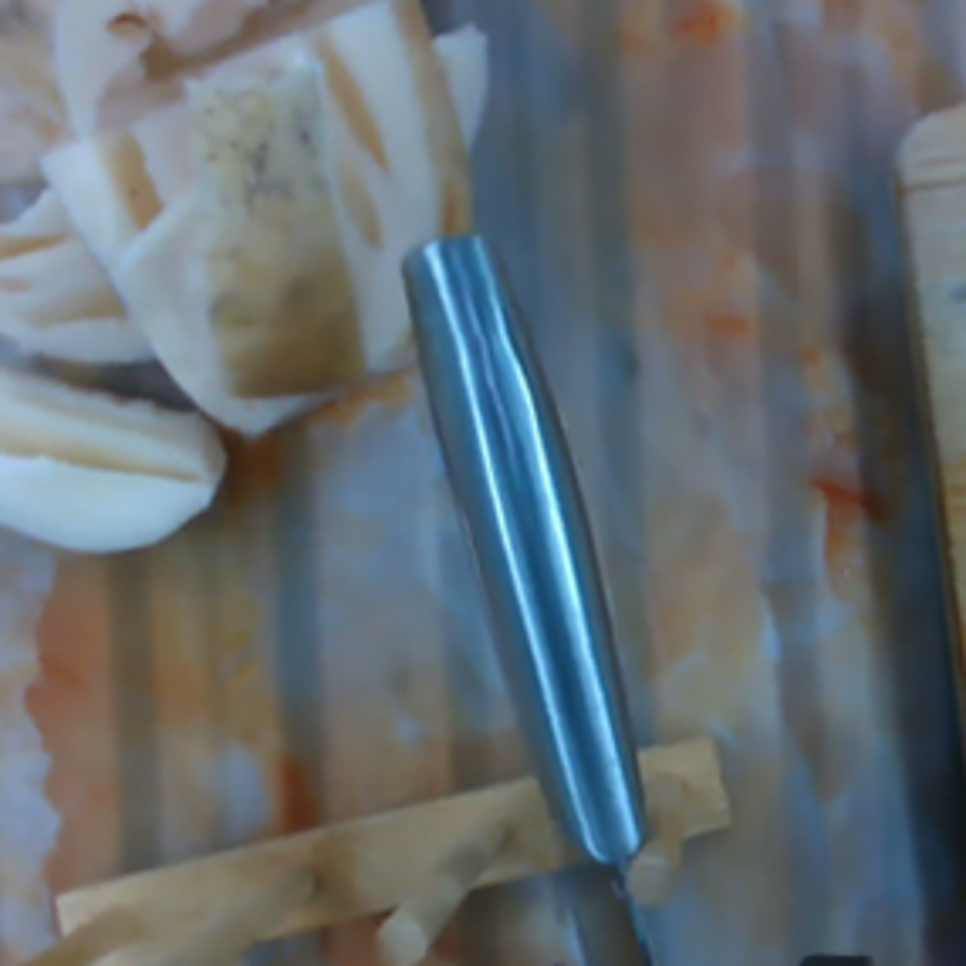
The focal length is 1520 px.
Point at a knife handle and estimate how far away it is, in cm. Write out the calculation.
Position in the image: (498, 423)
Endpoints: (445, 240), (623, 870)
Span in pixels = √((623 − 445)² + (870 − 240)²) = 655 px
Physical span ≈ 11.9 cm
Distance from the camera = focal length × physical span ÷ span in pixels = 1520 × 11.9 ÷ 655 = 27.6 cm
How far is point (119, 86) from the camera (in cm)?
30.5
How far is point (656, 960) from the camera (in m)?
0.369
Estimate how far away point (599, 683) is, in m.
0.274
